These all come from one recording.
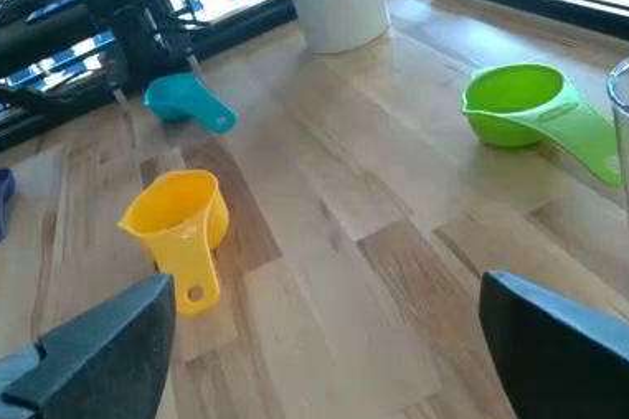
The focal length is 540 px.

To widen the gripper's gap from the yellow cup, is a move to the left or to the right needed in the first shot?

right

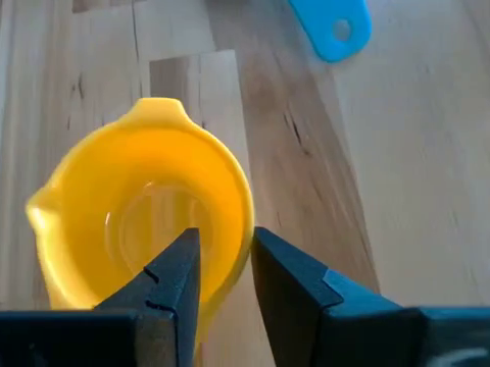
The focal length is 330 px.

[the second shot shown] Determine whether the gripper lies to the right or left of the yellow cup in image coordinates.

right

